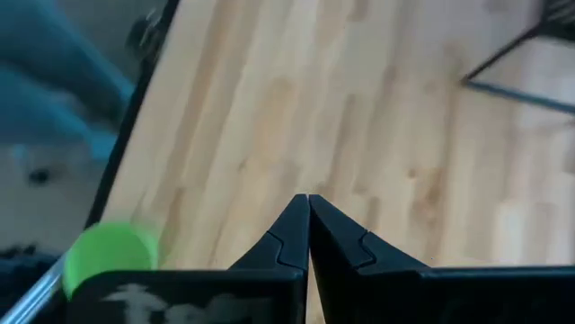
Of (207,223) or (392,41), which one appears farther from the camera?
(392,41)

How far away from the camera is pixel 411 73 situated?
0.48 metres

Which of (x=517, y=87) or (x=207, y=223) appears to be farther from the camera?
(x=517, y=87)

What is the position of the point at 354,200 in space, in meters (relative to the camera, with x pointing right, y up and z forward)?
(0.104, -0.062, 0.448)

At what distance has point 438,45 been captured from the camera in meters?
0.49

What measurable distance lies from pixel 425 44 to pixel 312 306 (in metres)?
0.46

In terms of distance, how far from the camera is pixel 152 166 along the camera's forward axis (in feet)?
1.50

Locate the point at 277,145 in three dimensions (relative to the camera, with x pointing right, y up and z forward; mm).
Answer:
(-14, 23, 462)

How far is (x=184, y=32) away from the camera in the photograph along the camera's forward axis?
49.5 centimetres

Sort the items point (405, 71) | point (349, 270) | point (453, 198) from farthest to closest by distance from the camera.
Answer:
point (405, 71) > point (453, 198) > point (349, 270)

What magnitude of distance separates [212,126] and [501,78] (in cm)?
48.4

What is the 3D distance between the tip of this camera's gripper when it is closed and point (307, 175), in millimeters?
346

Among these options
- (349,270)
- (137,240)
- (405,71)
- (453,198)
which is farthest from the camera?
(405,71)

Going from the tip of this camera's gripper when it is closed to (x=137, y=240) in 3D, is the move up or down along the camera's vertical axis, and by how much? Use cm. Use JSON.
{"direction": "down", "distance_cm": 9.5}

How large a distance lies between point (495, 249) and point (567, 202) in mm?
137

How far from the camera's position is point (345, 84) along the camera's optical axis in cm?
47.9

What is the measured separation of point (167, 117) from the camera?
471 millimetres

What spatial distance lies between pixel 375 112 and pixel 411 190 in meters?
0.13

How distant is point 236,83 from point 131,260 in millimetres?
315

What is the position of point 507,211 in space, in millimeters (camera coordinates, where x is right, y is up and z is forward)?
(340, -80, 445)

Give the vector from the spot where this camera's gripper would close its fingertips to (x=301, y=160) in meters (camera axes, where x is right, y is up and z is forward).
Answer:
(0.013, 0.017, 0.349)

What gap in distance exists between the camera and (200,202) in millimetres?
448

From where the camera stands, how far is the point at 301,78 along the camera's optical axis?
0.48 meters

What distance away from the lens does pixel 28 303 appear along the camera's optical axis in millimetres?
357

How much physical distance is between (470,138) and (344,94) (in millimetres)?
213

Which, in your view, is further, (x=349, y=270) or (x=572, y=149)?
(x=572, y=149)

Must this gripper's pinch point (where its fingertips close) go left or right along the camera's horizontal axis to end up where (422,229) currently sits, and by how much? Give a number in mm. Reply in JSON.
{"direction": "right", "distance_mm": 196}
